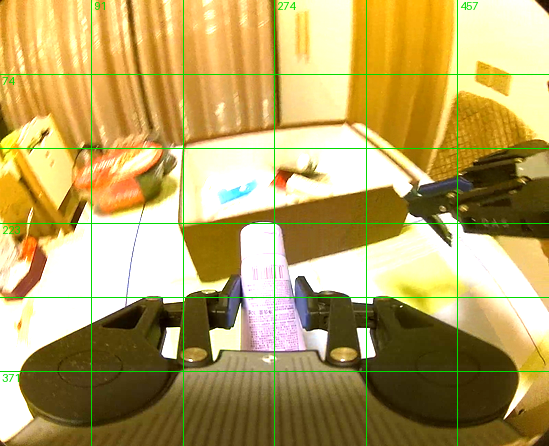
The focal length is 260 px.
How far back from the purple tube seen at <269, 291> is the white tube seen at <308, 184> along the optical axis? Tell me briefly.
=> 31.7 cm more distance.
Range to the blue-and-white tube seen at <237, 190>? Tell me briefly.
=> I'd estimate 49.0 cm.
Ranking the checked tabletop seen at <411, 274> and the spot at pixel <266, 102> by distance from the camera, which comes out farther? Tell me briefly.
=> The spot at pixel <266, 102> sits farther back.
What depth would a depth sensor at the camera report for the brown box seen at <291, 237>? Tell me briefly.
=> I'd say 33.5 cm.
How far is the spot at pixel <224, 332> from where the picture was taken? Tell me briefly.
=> Its depth is about 29.6 cm.
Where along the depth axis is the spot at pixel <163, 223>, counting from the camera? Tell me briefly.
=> Estimated at 45.2 cm.
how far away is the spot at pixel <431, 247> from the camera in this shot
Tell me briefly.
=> It's roughly 38.1 cm from the lens.
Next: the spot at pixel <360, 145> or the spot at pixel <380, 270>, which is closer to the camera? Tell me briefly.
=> The spot at pixel <380, 270> is closer to the camera.
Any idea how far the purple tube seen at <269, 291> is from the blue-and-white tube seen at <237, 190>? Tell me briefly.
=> My estimate is 37.1 cm.
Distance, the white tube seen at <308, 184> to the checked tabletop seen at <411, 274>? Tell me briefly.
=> The distance is about 23.7 cm.
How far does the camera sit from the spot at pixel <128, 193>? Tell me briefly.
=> It's about 45.3 cm away.
